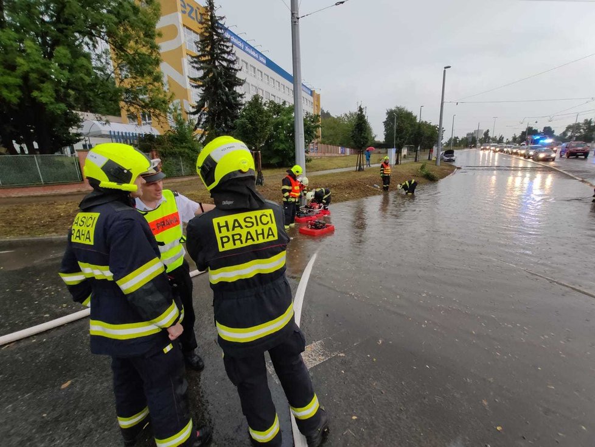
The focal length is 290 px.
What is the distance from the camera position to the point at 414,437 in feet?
6.71

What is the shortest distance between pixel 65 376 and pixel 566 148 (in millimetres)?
50971

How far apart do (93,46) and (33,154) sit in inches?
272

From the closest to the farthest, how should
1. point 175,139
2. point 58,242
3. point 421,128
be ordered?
point 58,242 < point 175,139 < point 421,128

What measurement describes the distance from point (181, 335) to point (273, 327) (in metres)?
1.51

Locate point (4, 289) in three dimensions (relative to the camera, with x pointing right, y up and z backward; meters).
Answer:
(-4.67, -1.05, -4.59)

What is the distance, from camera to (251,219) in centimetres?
173

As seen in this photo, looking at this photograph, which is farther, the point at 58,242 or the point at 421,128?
the point at 421,128

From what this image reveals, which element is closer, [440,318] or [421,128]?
[440,318]

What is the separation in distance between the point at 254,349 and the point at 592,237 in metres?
8.72

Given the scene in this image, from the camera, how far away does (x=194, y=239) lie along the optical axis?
67.7 inches

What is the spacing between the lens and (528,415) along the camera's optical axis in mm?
2203

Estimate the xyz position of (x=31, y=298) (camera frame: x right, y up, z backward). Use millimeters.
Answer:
(-3957, -1117, -4285)

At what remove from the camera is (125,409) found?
200 cm

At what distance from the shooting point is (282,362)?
1.92 metres

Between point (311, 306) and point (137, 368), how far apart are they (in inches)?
96.3

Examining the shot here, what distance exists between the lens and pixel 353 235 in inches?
290

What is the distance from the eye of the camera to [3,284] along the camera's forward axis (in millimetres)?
4754

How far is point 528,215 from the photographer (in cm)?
905

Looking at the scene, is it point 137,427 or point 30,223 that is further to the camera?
point 30,223

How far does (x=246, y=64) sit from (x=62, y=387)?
5142 cm

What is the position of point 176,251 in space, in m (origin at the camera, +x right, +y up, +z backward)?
(-1.13, -0.26, -2.69)

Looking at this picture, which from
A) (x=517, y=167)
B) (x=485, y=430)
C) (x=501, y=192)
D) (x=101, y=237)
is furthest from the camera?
(x=517, y=167)
